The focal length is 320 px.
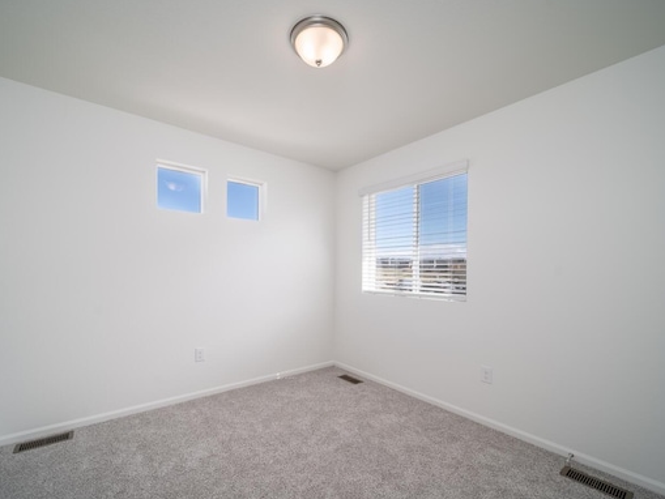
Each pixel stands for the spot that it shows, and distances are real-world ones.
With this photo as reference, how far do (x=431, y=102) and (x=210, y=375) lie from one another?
10.3 feet

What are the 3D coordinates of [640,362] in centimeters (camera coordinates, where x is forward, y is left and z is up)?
(196, -183, -67)

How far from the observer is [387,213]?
3644mm

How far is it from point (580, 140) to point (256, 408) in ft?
10.7

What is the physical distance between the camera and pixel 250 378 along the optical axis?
3.41 m

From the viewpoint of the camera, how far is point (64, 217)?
8.03 feet

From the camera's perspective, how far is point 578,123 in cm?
224

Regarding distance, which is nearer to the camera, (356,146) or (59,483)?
(59,483)

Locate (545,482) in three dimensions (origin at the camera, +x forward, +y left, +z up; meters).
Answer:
(1.92, -1.25, -1.38)

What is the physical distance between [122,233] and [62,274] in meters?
0.52

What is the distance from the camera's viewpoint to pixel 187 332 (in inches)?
118

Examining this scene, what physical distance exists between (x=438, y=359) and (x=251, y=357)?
6.24 ft

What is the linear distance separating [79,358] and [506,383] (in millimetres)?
3333

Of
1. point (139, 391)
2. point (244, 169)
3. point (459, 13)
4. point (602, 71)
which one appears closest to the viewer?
point (459, 13)

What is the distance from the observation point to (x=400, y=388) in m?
3.32

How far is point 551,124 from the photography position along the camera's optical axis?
236 centimetres

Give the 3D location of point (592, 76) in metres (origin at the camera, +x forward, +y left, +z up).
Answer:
(2.17, -1.71, 1.14)

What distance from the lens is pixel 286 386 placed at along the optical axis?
11.1 ft

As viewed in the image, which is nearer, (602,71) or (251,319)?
(602,71)

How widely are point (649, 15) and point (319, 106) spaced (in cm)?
195

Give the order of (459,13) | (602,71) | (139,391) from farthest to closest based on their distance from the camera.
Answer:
(139,391), (602,71), (459,13)

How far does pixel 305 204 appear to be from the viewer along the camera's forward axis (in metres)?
3.98
